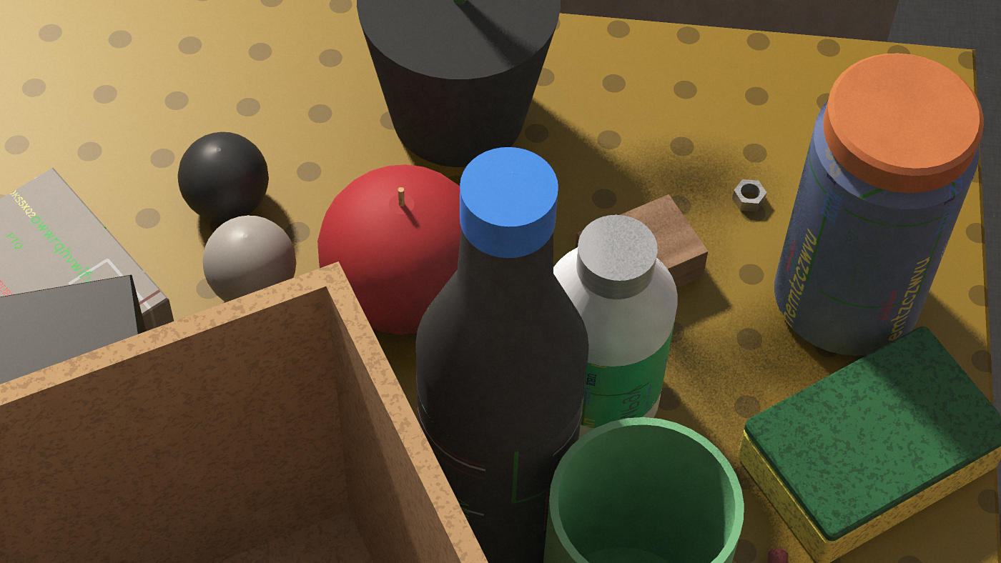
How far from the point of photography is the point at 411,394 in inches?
31.66

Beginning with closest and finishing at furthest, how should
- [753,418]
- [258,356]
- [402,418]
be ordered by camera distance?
[402,418] → [258,356] → [753,418]

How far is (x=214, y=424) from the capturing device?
0.670 metres

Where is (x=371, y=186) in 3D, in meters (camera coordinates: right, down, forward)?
(-0.053, -0.039, 0.785)

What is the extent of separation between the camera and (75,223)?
81.7 centimetres

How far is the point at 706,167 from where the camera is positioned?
2.865 ft

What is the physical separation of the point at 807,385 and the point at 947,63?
0.647 ft

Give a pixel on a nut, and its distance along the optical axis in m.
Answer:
(752, 188), 0.863 m

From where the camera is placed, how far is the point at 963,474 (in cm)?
77.0

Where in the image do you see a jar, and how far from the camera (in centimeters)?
(877, 201), 72.2 centimeters

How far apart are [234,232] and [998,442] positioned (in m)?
0.326

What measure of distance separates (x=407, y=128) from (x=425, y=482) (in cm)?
29.4

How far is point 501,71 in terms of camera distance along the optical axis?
2.622ft

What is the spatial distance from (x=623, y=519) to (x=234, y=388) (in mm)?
173

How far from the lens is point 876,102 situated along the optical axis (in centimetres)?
72.4

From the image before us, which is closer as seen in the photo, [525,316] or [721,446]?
[525,316]

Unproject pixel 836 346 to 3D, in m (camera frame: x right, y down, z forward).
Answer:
(0.143, 0.028, 0.809)

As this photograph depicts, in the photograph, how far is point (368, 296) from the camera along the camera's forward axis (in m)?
0.777

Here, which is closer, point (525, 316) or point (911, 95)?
point (525, 316)
